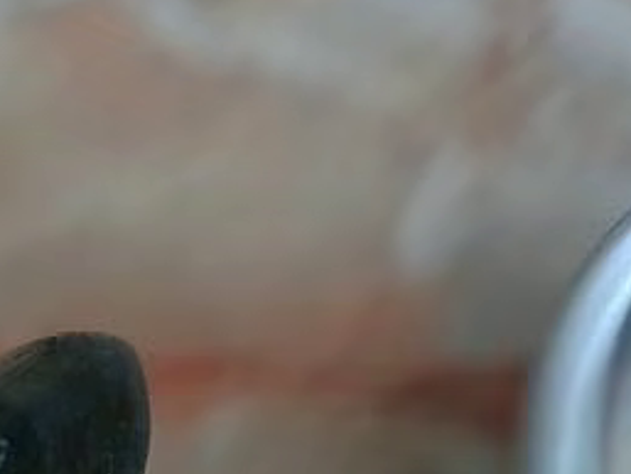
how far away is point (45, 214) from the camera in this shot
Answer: About 18.1 cm.
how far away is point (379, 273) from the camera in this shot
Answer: About 17.3 cm.
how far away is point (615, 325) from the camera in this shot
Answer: About 11.9 cm.
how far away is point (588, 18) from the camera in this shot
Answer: About 21.8 cm.
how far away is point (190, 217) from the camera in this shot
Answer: About 18.1 cm.
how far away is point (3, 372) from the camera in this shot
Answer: About 8.7 cm.
